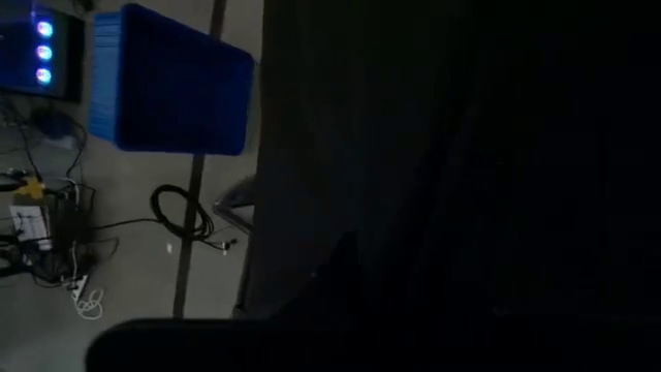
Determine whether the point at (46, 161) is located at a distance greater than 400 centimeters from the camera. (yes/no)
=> No
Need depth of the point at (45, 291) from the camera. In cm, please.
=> Roughly 211.9 centimeters
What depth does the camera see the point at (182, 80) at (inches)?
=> Roughly 46.2 inches
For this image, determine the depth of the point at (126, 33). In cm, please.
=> Roughly 98.6 centimeters
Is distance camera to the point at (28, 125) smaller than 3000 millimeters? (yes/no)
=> Yes
